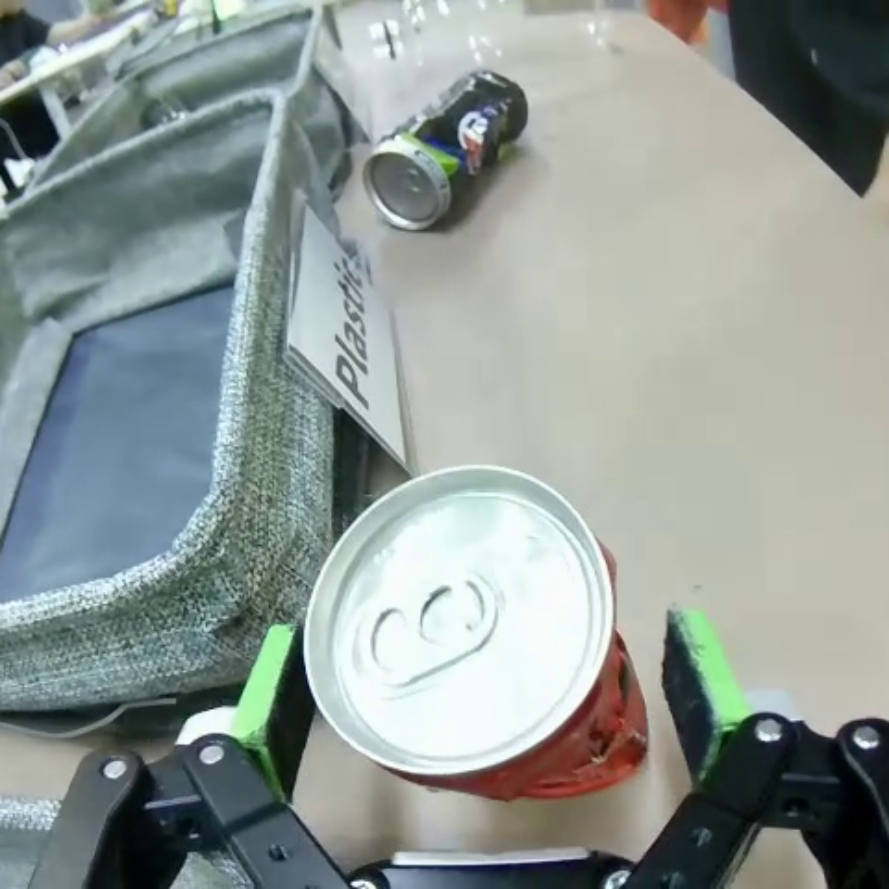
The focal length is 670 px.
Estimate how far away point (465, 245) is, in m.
0.377
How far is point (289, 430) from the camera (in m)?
0.196
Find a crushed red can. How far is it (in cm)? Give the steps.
Location: (465, 656)
Endpoints: (310, 677), (614, 609)
Size in the image = √((614 - 310)² + (677 - 609)²) = 312 px
Actual size ≈ 5.0 cm
Depth = focal length × actual size / size in the image = 670 × 5.0 / 312 = 10.7 cm
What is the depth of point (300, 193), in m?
0.276
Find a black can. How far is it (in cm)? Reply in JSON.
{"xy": [417, 171], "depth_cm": 36.4}
